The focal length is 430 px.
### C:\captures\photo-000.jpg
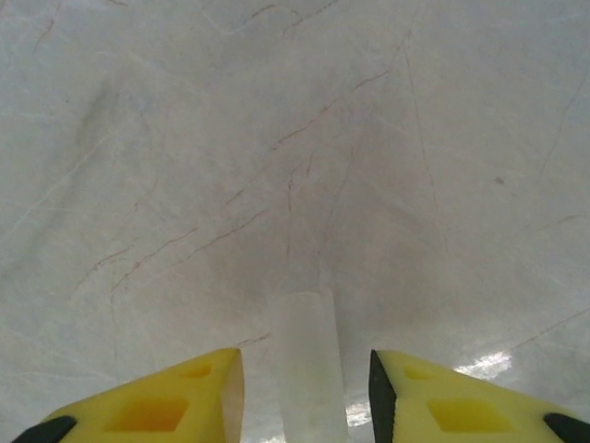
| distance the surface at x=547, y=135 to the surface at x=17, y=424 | 15.7 centimeters. |
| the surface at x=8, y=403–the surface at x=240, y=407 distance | 7.6 centimeters. |
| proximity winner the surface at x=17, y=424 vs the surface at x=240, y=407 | The surface at x=240, y=407. |
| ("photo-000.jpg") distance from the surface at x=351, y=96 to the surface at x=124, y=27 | 5.3 centimeters. |
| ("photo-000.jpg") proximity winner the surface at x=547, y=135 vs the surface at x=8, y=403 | The surface at x=547, y=135. |
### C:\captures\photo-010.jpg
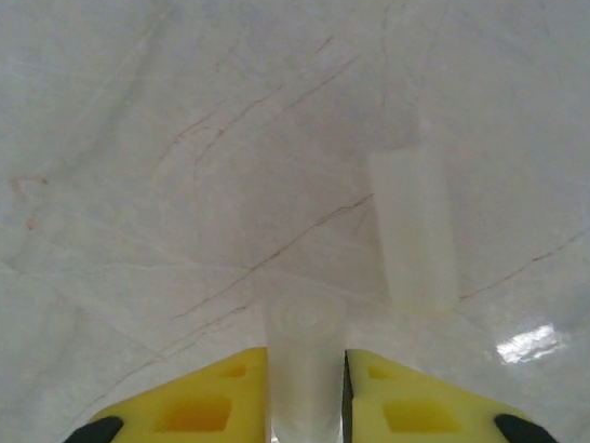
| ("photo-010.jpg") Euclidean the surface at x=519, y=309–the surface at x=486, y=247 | 1.8 centimeters. |
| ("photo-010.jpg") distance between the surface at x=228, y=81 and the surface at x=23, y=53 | 5.1 centimeters. |
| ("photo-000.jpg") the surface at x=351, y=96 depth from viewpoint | 9.3 centimeters. |
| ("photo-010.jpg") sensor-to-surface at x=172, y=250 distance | 10.9 centimeters. |
